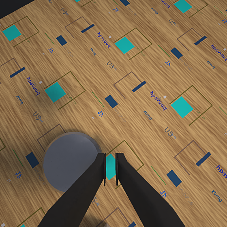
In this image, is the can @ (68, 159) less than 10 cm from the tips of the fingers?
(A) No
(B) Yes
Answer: (B)
